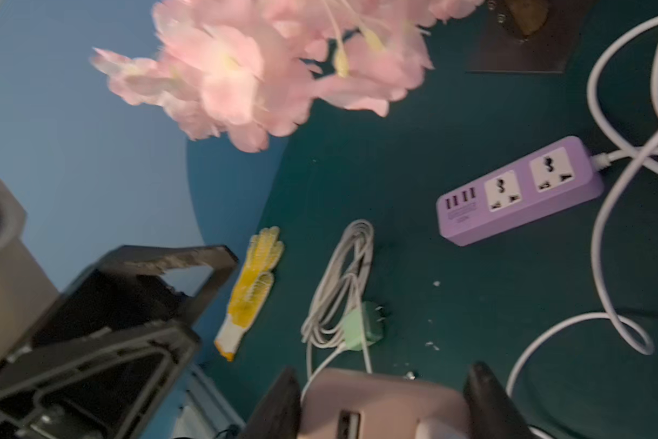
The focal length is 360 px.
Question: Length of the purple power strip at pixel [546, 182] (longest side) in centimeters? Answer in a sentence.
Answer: From one end to the other, the purple power strip at pixel [546, 182] is roughly 15.9 cm.

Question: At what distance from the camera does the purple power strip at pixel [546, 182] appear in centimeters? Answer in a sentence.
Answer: The camera sees the purple power strip at pixel [546, 182] at a depth of 34.0 cm.

